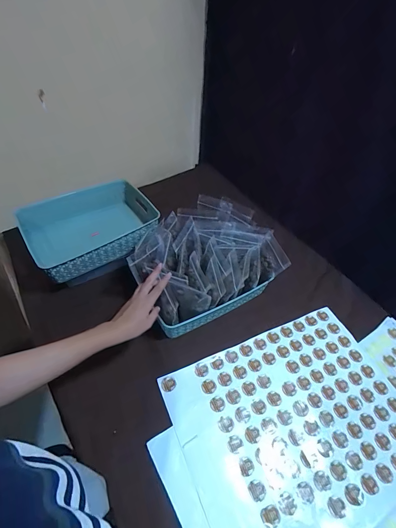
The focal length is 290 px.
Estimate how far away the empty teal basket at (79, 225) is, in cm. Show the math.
Opposite edges: (29, 253), (149, 200)
Actual span ≈ 35.5 cm
Span in pixels = √((149 − 29)² + (253 − 200)²) = 131 px
Distance from the camera = focal length × actual span ÷ span in pixels = 290 × 35.5 ÷ 131 = 78.6 cm
